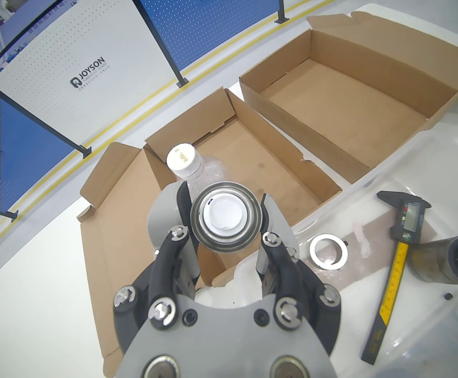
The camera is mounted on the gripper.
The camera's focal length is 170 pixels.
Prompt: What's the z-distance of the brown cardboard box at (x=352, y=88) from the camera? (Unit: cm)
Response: Looks like 34.4 cm.

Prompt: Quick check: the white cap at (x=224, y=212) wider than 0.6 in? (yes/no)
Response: Yes

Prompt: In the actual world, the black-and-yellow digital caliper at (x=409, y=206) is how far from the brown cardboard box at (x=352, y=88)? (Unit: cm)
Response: Somewhere around 27.1 cm.

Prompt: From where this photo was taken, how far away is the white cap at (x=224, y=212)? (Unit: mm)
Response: It's about 110 mm away.

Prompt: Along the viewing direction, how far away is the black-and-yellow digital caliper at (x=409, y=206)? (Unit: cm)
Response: Looks like 22.5 cm.

